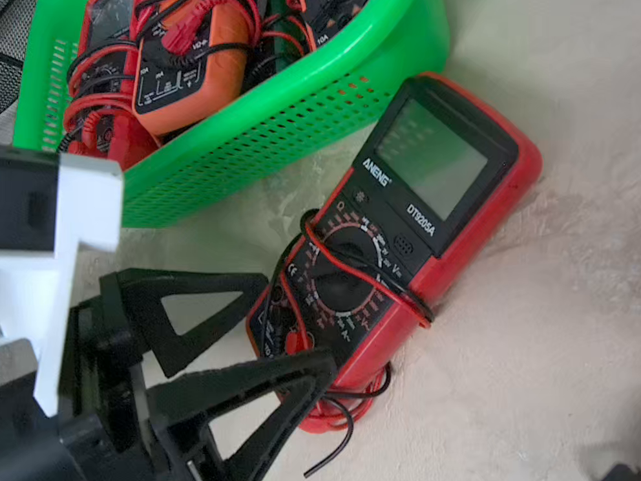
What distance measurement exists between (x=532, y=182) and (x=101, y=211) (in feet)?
0.612

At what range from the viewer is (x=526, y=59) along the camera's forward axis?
9.18 inches

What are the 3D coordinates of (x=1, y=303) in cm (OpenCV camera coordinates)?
(-11.5, 2.2, 18.5)

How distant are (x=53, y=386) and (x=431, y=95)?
20.2 centimetres

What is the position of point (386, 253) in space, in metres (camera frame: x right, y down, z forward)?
(0.036, 0.007, 0.220)

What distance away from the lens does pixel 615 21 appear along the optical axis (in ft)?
0.673

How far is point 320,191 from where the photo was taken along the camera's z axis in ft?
1.035

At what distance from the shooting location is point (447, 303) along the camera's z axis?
235 mm

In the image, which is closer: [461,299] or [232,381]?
[232,381]

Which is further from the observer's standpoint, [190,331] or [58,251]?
[190,331]

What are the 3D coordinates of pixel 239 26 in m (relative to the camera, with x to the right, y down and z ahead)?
(-0.048, -0.126, 0.296)

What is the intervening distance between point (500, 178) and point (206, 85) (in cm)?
18.2

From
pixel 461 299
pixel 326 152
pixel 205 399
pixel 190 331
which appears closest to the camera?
pixel 205 399

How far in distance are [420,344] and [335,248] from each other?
0.231 feet

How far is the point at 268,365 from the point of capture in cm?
19.7

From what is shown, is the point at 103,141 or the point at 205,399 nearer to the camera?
the point at 205,399

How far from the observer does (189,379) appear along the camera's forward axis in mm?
183

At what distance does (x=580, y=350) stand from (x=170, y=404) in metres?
0.178

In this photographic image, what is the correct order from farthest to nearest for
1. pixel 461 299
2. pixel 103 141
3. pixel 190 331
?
pixel 103 141 → pixel 190 331 → pixel 461 299

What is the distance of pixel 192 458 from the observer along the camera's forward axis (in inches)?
6.99

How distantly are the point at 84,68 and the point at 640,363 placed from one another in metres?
0.408

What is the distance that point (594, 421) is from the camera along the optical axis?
0.176 m

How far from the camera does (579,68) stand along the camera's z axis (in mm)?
212
